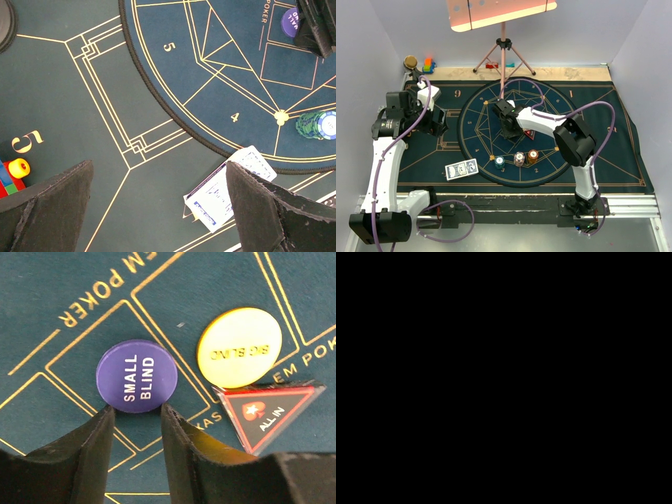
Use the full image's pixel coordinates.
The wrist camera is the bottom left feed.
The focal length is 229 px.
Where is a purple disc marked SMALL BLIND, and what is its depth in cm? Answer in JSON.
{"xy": [136, 376], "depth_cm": 12.8}
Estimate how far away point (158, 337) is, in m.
0.126
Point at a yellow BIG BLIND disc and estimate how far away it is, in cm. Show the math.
Pixel: (239, 347)
Opposite edges: (207, 379), (271, 315)
Size in the image = sqrt((271 - 207)^2 + (379 - 315)^2) = 91 px
True size: about 4.8 cm
Depth = focal length * true size / size in the image = 229 * 4.8 / 91 = 12.1 cm
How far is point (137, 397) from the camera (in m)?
0.135
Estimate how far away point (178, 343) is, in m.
0.128
